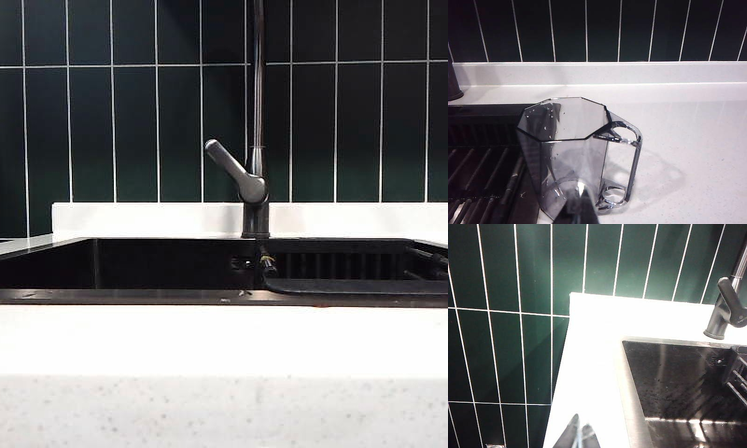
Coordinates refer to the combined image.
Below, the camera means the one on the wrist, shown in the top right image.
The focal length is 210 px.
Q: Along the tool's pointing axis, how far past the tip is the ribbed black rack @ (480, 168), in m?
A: 0.191 metres or so.
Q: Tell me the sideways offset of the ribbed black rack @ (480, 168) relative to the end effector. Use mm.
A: 197 millimetres to the left, more or less.
